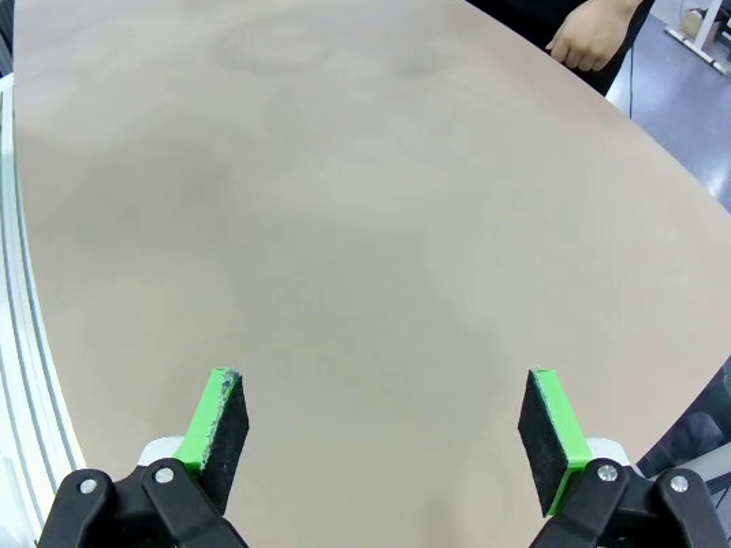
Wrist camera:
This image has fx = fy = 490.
Please report the distance between the lens and the surface at x=293, y=461.
~28.2 centimeters

Distance, the surface at x=656, y=431 to the surface at x=458, y=155?
~28.3 centimeters

The surface at x=239, y=230 is it farther from camera than the surface at x=656, y=431? Answer yes or no.
Yes

What's the depth of the surface at x=417, y=211 in this frame?
~39.0 centimeters

